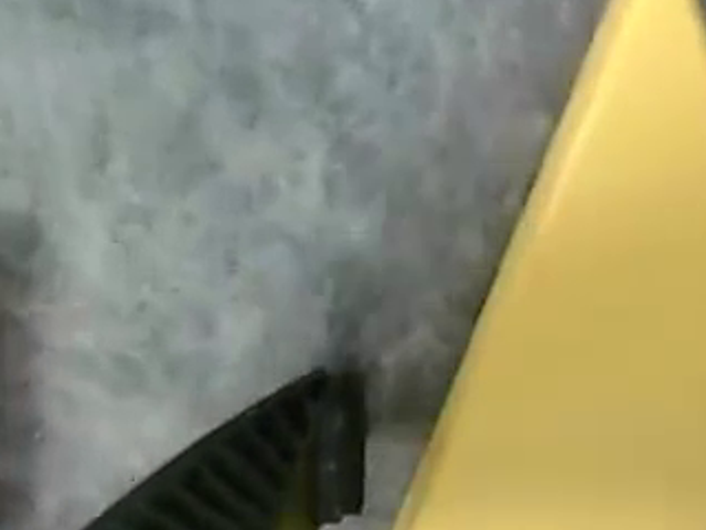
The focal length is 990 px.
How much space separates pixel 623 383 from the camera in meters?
0.106

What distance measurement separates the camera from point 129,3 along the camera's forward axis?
0.101 m

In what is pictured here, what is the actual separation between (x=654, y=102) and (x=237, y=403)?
0.059 metres

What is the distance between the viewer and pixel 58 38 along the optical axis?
0.338ft

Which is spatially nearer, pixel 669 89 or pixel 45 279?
pixel 669 89

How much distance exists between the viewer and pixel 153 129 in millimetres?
106

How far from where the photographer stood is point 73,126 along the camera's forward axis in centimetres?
10.7

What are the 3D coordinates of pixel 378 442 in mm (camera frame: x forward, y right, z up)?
(120, 3, -21)

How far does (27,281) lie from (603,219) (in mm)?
64

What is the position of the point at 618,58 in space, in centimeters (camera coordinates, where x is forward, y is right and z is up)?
(9.1, 2.5, 1.9)

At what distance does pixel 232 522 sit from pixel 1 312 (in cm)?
4.0

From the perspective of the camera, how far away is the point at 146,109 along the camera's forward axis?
0.345 ft

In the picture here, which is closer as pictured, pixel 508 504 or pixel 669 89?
pixel 669 89

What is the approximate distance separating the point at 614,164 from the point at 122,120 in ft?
0.167

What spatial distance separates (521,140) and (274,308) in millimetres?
34

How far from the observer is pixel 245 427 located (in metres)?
0.107

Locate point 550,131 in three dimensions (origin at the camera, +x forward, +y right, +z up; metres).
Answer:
(0.102, 0.021, 0.014)

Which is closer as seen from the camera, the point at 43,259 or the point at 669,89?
the point at 669,89

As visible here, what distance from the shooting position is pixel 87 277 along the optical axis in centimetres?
11.4

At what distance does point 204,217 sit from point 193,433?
0.028 meters

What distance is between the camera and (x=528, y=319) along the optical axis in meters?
0.103
